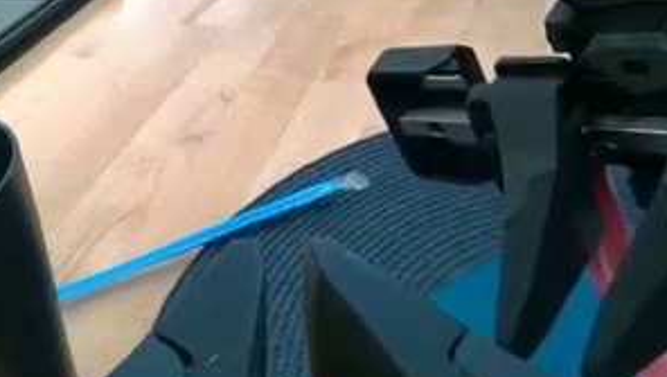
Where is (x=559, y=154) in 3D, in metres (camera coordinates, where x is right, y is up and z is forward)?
(0.061, 0.010, 0.214)

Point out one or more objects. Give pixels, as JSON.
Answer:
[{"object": "thin blue stick", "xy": [203, 240]}]

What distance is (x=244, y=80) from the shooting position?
50.5 cm

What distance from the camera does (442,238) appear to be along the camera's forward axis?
36.0cm

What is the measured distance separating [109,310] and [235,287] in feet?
0.885

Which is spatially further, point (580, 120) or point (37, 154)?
point (37, 154)

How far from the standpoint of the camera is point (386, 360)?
0.074 meters

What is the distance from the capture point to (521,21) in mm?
549

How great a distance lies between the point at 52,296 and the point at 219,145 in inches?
8.28

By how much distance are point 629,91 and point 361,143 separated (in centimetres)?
21.6

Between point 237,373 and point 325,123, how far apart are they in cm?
39.2

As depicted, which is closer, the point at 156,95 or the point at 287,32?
the point at 156,95

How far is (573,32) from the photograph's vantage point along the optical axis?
0.231 metres

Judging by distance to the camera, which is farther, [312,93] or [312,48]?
[312,48]

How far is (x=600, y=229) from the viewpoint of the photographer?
0.757ft

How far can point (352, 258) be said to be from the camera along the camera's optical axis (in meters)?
0.101

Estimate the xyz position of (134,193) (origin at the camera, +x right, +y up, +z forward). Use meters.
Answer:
(-0.114, -0.003, 0.408)

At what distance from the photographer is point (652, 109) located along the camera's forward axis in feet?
0.719
